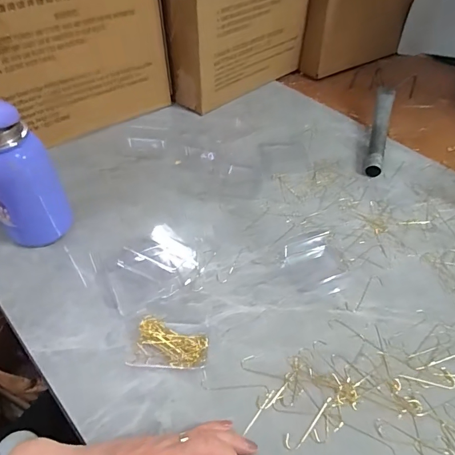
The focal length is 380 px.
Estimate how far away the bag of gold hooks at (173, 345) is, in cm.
37.5
